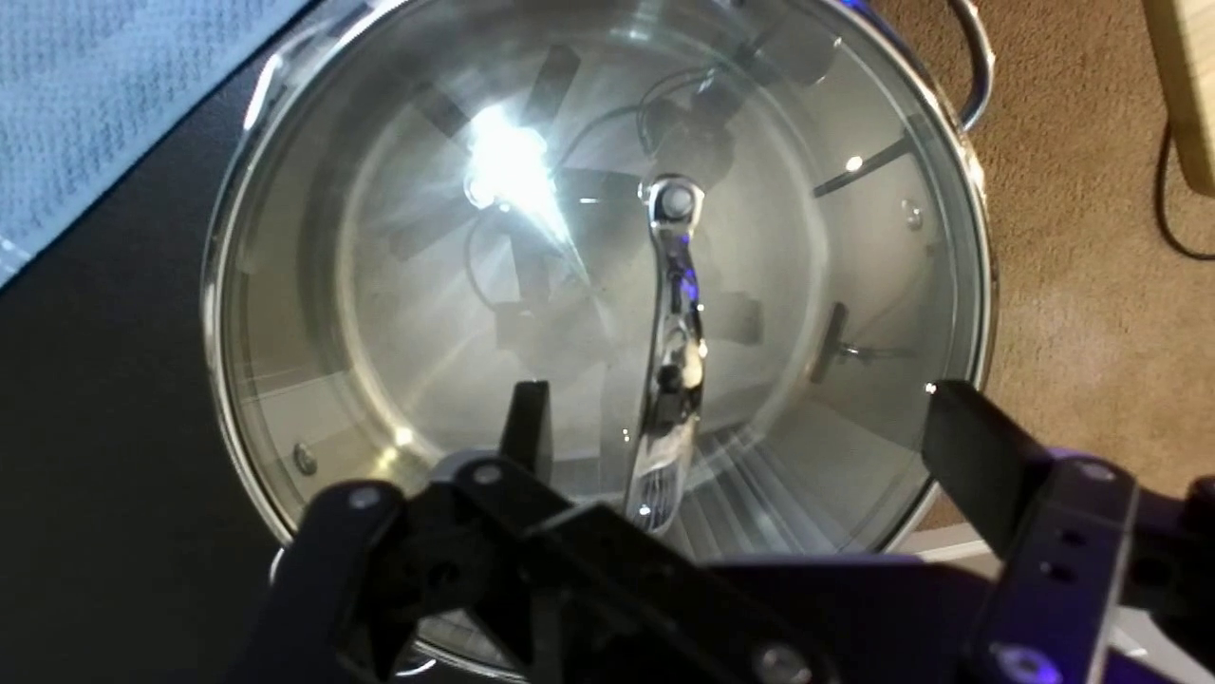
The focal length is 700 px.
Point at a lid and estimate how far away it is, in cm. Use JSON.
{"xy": [432, 255], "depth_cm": 31.4}
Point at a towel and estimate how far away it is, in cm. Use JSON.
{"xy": [111, 63], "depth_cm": 27.0}
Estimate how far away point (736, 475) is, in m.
0.34
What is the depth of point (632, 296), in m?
0.33
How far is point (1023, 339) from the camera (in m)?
1.24
